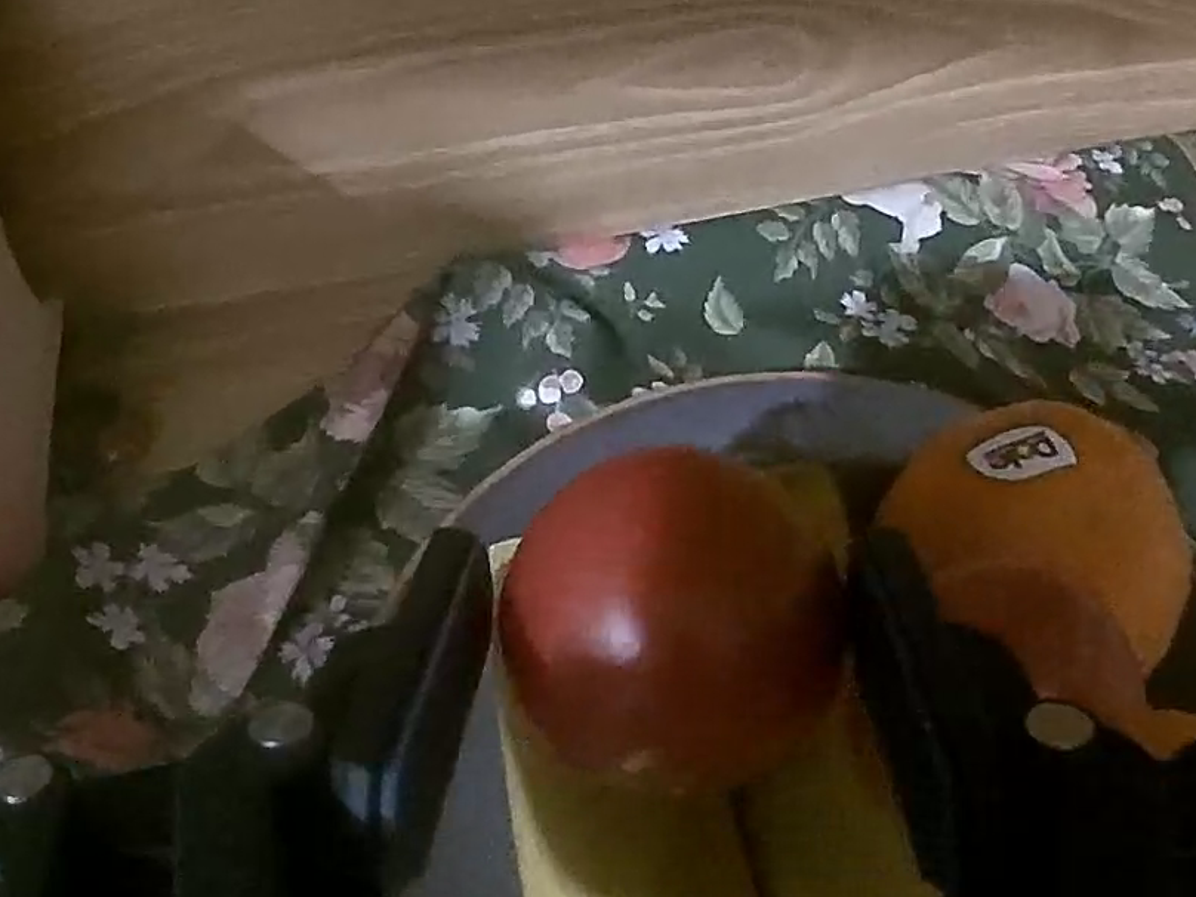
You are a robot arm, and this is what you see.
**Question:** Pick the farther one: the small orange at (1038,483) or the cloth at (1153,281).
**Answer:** The cloth.

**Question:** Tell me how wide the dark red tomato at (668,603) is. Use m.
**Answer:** 0.04m.

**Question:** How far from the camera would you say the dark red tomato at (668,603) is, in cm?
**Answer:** 9cm.

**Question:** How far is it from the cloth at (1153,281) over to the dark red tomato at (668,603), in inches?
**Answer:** 11in.

